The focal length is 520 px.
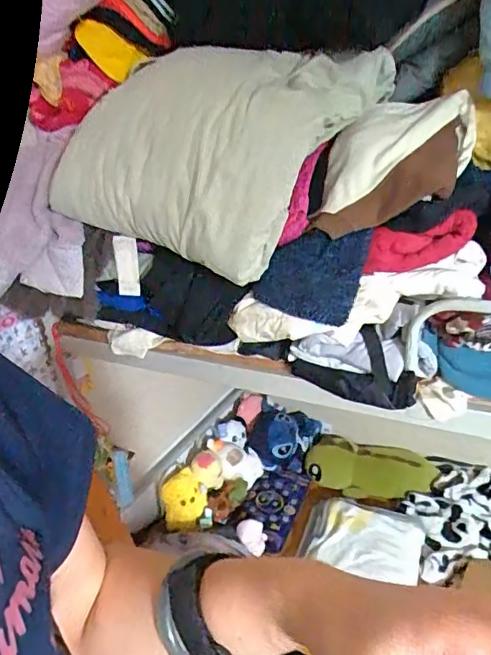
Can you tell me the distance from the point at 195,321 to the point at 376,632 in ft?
3.028

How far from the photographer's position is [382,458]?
1939 mm

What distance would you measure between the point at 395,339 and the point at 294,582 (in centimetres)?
65.8

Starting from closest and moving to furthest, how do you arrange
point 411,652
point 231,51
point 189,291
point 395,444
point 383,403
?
point 411,652, point 383,403, point 231,51, point 189,291, point 395,444

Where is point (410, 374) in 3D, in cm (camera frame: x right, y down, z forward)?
(28.1, 8.0, 87.8)

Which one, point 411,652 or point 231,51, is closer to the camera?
point 411,652

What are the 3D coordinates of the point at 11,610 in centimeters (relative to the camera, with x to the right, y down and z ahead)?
(-8.3, 10.0, 18.3)

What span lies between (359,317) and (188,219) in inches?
13.82

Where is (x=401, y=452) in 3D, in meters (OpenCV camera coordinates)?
(0.591, 0.474, 1.951)

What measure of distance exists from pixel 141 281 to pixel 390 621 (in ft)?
3.300

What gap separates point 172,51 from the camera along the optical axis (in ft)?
3.623

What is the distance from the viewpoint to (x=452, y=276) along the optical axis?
890 millimetres

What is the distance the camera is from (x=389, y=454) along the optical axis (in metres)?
1.964

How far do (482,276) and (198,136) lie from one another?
0.567 m

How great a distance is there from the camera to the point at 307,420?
2.099 metres

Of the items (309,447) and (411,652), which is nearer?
(411,652)

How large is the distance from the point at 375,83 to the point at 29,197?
2.406 feet

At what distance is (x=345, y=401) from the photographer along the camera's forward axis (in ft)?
3.074

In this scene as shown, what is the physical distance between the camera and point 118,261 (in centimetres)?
114.5

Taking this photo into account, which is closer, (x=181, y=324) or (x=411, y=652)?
(x=411, y=652)

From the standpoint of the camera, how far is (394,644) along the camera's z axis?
0.212m

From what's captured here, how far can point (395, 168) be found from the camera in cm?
82.6

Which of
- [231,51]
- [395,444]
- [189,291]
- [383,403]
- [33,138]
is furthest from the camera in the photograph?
[395,444]
